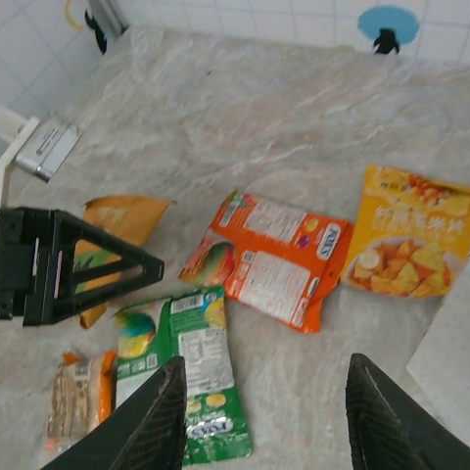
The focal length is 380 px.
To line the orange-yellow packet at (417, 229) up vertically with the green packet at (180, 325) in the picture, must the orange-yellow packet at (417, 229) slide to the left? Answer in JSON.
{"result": "yes"}

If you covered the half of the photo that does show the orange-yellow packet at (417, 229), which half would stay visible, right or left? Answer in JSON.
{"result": "left"}

